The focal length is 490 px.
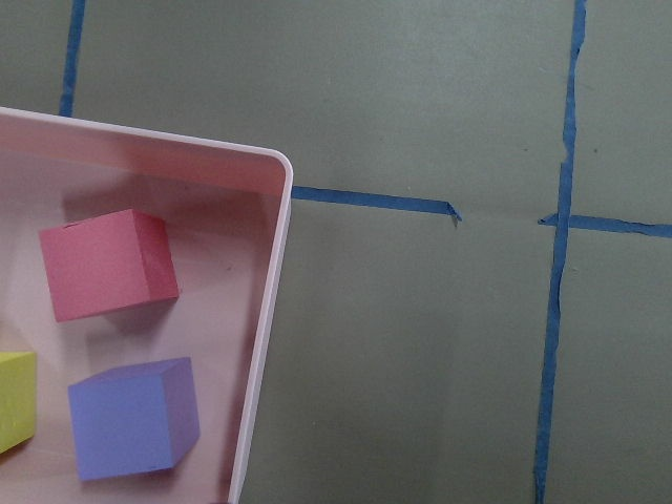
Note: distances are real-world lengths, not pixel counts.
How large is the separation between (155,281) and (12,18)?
0.26 metres

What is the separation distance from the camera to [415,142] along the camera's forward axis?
38.3 centimetres

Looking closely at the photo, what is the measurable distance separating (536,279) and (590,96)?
15.3cm

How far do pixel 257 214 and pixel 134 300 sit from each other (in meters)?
0.11

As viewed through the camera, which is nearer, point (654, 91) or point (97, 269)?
point (97, 269)

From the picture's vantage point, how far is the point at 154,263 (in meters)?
0.34

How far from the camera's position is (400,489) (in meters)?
0.37

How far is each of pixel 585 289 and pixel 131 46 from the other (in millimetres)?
405

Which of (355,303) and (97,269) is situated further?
(355,303)

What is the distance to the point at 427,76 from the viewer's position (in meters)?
0.39

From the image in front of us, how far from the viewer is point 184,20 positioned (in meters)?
0.39

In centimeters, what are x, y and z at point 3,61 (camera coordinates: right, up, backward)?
(-26.6, 15.1, -38.5)

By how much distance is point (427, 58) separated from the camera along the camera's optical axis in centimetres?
38.6

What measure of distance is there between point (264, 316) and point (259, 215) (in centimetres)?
12.4

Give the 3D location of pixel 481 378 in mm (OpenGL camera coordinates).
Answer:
(111, -98, -373)

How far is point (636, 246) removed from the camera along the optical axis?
37.8 cm

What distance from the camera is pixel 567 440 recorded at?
1.214 feet

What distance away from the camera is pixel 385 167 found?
1.252 feet

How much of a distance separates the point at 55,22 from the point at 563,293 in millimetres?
456

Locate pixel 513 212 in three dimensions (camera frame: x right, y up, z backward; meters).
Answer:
(0.138, 0.030, -0.379)
